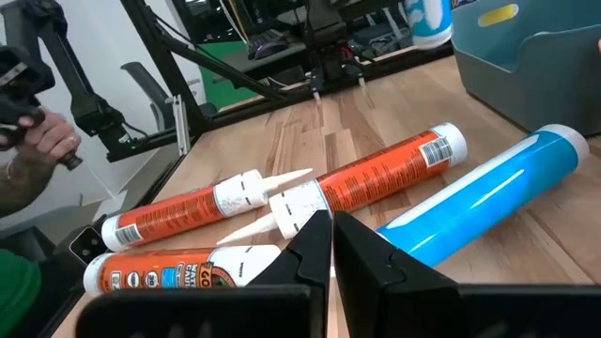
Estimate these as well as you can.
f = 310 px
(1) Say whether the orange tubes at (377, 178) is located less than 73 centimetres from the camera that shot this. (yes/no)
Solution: yes
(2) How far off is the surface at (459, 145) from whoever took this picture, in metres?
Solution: 0.324 metres
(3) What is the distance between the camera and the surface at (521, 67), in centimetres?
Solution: 31.4 centimetres
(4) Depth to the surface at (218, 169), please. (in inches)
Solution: 22.8 inches
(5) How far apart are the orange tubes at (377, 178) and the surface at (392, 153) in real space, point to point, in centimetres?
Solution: 3.5 centimetres
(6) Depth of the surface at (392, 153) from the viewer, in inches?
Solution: 13.1 inches
